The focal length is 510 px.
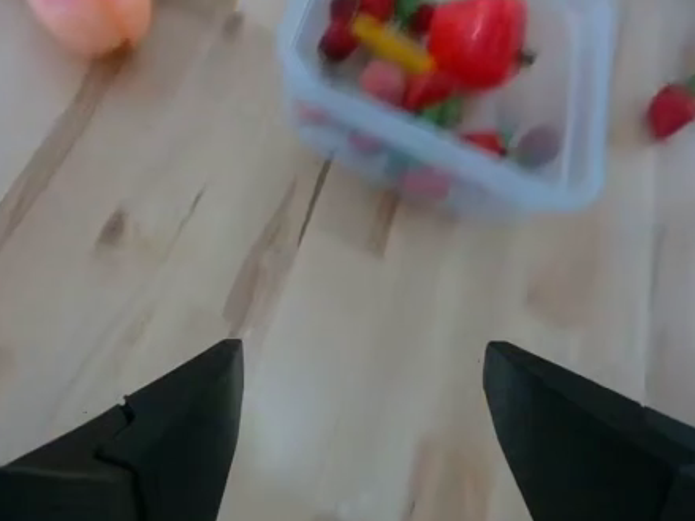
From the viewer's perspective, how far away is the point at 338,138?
0.25 m

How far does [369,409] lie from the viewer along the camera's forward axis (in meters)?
0.25

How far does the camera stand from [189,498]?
7.2cm

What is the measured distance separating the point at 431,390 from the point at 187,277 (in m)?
0.13

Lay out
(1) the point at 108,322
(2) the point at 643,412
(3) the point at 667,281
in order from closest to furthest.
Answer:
(2) the point at 643,412 < (1) the point at 108,322 < (3) the point at 667,281

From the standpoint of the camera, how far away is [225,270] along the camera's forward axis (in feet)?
0.80

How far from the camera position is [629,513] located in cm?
6.6

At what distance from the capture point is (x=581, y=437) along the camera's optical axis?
75 millimetres

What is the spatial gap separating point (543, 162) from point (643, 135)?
11.5cm

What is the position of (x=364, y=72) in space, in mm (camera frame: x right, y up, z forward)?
(10, 107, 295)

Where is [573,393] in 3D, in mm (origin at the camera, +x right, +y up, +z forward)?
(35, -21, 80)

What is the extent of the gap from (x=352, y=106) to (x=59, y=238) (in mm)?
142

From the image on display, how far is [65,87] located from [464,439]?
0.27m

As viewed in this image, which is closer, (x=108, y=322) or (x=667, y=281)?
(x=108, y=322)

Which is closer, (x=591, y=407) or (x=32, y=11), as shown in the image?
(x=591, y=407)

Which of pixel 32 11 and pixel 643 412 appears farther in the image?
pixel 32 11

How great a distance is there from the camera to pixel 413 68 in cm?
31.4

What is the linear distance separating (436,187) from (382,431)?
128 millimetres

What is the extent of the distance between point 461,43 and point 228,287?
7.65 inches

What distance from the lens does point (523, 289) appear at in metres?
0.30

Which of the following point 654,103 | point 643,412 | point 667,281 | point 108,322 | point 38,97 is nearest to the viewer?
point 643,412

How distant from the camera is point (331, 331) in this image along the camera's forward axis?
25.3 cm

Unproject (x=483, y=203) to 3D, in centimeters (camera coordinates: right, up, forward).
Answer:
(7.9, 3.3, 30.4)
